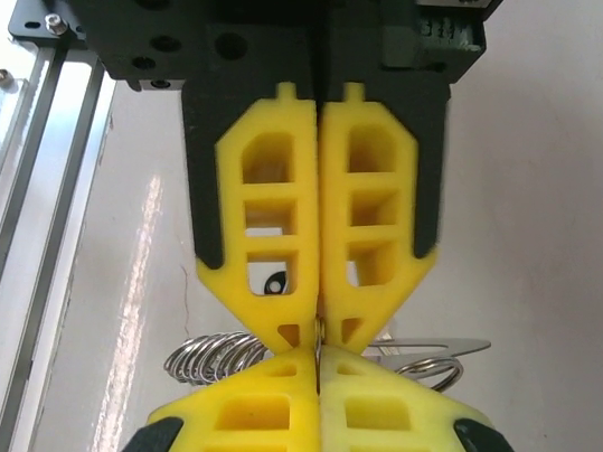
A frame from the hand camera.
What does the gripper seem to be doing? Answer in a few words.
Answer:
gripping a metal utensil
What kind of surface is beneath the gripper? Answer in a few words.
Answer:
a plain, pale, scuffed surface
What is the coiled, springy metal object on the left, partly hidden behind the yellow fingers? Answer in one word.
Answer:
whisk
Estimate how far from the lens the point at 554,345 is. Report lengths in centimeters. Number only.
Answer:
24.9
